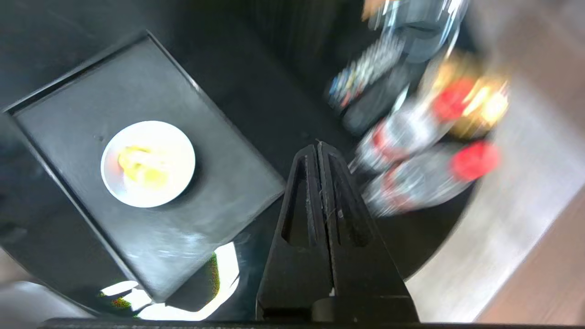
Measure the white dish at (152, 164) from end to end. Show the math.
Physical size ≈ 12.5 cm
Edges: (100, 164), (194, 164)
Apparent size = 194 − 100 = 94 px
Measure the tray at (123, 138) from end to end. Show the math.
Physical size ≈ 36.6 cm
Edges: (65, 74), (220, 245)
Apparent size = √((220 − 65)² + (245 − 74)²) = 231 px
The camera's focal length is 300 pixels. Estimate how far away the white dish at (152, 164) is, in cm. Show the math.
Distance = focal length × physical size / apparent size = 300 × 12.5 / 94 = 39.9 cm
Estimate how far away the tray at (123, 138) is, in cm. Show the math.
Distance = focal length × physical size / apparent size = 300 × 36.6 / 231 = 47.5 cm
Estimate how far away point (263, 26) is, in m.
0.559
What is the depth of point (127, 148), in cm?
42.0
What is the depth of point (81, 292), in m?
0.392
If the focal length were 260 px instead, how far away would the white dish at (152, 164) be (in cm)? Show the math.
Distance = focal length × physical size / apparent size = 260 × 12.5 / 94 = 34.6 cm
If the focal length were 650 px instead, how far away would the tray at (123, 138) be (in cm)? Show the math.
Distance = focal length × physical size / apparent size = 650 × 36.6 / 231 = 103.0 cm
